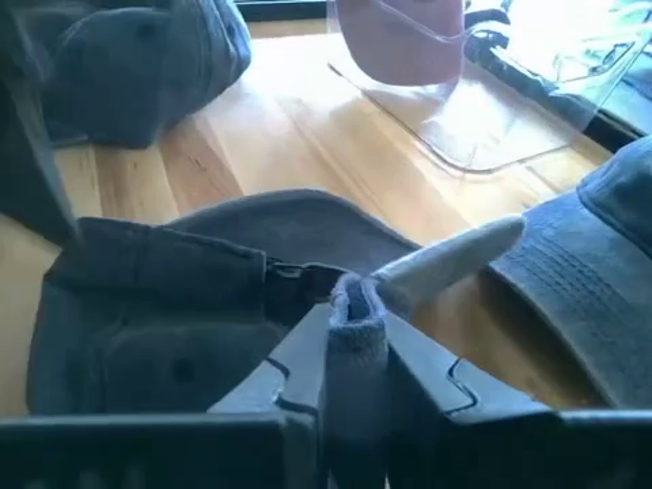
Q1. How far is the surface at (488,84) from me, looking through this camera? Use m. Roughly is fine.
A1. ~0.44m

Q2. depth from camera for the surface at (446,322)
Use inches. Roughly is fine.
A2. ~9in

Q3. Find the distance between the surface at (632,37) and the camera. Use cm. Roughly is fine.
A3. ~33cm

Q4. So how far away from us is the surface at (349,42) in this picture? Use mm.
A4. ~410mm

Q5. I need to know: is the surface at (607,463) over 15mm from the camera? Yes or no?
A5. yes

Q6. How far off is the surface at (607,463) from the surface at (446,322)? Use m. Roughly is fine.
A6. ~0.20m

